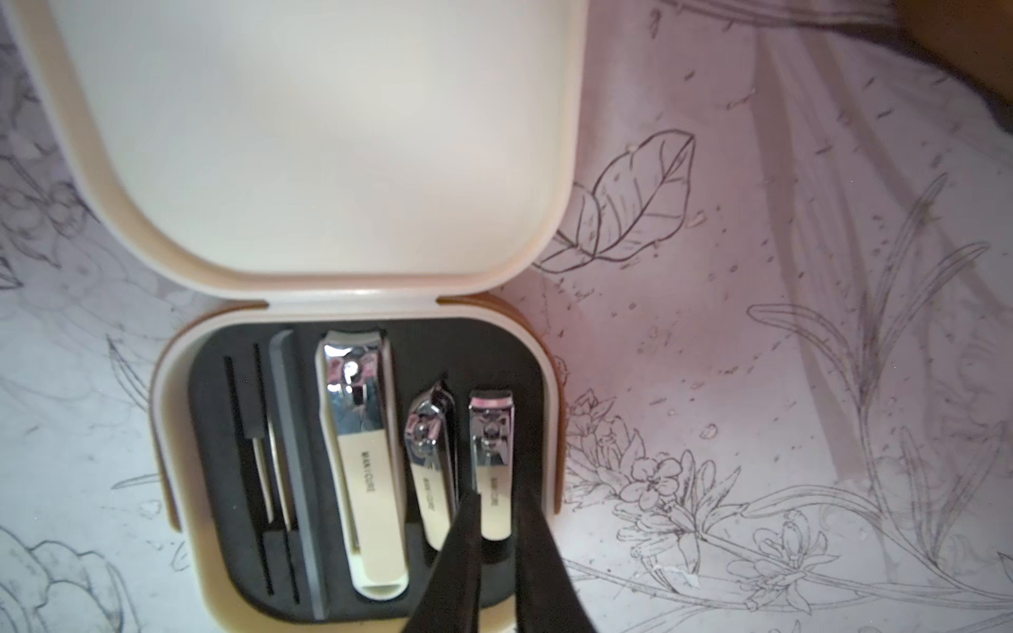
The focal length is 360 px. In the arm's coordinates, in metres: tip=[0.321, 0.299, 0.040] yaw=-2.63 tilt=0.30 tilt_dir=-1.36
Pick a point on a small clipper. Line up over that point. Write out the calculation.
Small clipper: at (490, 407)
Where the gripper would land: (497, 482)
Error right in the image ≈ -0.002 m
Error up in the image ≈ 0.023 m
Image right, in the arm's axes = (cos(yaw), sin(yaw)) = (cos(-2.63), sin(-2.63)) = (-0.872, -0.490)
Image up, in the arm's axes = (-sin(yaw), cos(yaw)) = (0.490, -0.872)
Move = error right × image right + error up × image up = -0.002 × (-0.872, -0.490) + 0.023 × (0.490, -0.872) = (0.013, -0.019) m
Goal = tip + move = (0.321, 0.299) + (0.013, -0.019) = (0.334, 0.280) m
Length of the move = √(0.013² + (-0.019)²) = 0.023 m
Lined up before the move (within 0.02 m)? 0.023 ≥ 0.02, so no
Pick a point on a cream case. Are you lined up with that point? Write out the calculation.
Cream case: at (322, 156)
Where the gripper would land: (497, 482)
Error right in the image ≈ -0.041 m
Error up in the image ≈ 0.084 m
Image right, in the arm's axes = (cos(yaw), sin(yaw)) = (cos(-2.63), sin(-2.63)) = (-0.872, -0.490)
Image up, in the arm's axes = (-sin(yaw), cos(yaw)) = (0.490, -0.872)
Move = error right × image right + error up × image up = -0.041 × (-0.872, -0.490) + 0.084 × (0.490, -0.872) = (0.077, -0.053) m
Goal = tip + move = (0.321, 0.299) + (0.077, -0.053) = (0.398, 0.246) m
Length of the move = √(0.077² + (-0.053)²) = 0.093 m
Lined up (within 0.02 m)? 0.093 ≥ 0.02, so no
